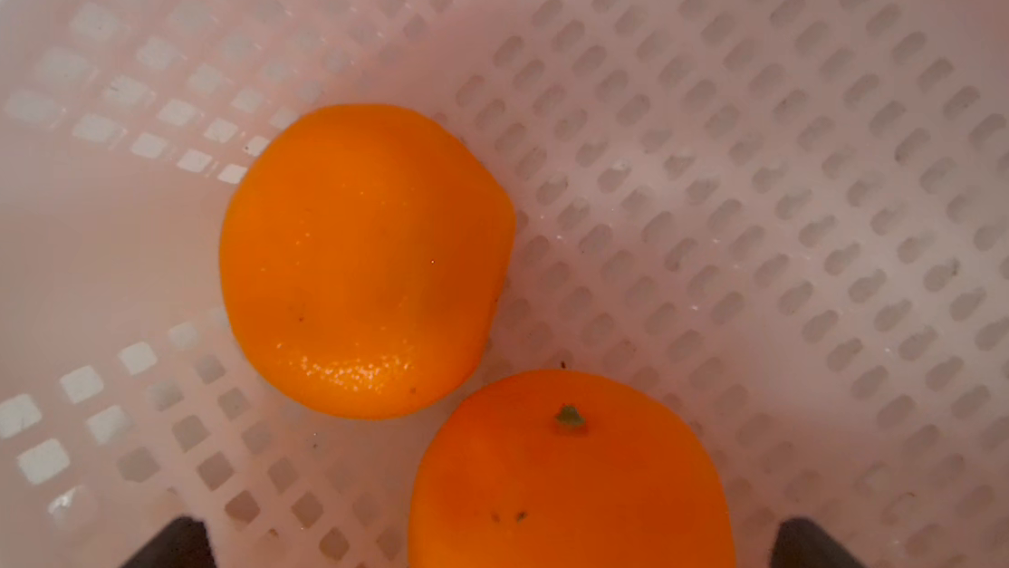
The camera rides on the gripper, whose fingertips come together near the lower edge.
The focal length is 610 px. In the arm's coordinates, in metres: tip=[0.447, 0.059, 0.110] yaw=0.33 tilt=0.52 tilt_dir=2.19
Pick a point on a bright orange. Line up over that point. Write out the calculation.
Bright orange: at (570, 559)
Going straight down, the gripper lands at: (514, 480)
Gap right in the image ≈ 0.011 m
Gap up in the image ≈ -0.011 m
Image right, in the arm's axes = (cos(yaw), sin(yaw)) = (cos(0.33), sin(0.33)) = (0.946, 0.324)
Image up, in the arm's axes = (-sin(yaw), cos(yaw)) = (-0.324, 0.946)
Move = gap right * image right + gap up * image up = 0.011 * (0.946, 0.324) + (-0.011) * (-0.324, 0.946) = (0.014, -0.007) m
Goal = tip + move = (0.447, 0.059) + (0.014, -0.007) = (0.461, 0.052) m
Length of the move = sqrt(0.014^2 + (-0.007)^2) = 0.016 m
Already lined up (within 0.02 m)? 0.016 < 0.02, so yes
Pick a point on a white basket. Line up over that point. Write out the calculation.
White basket: at (872, 134)
Going straight down, the gripper lands at: (514, 480)
Gap right in the image ≈ 0.093 m
Gap up in the image ≈ 0.074 m
Image right, in the arm's axes = (cos(yaw), sin(yaw)) = (cos(0.33), sin(0.33)) = (0.946, 0.324)
Image up, in the arm's axes = (-sin(yaw), cos(yaw)) = (-0.324, 0.946)
Move = gap right * image right + gap up * image up = 0.093 * (0.946, 0.324) + 0.074 * (-0.324, 0.946) = (0.064, 0.100) m
Goal = tip + move = (0.447, 0.059) + (0.064, 0.100) = (0.511, 0.159) m
Length of the move = sqrt(0.064^2 + 0.100^2) = 0.119 m
Already lined up (within 0.02 m)? 0.119 >= 0.02, so no
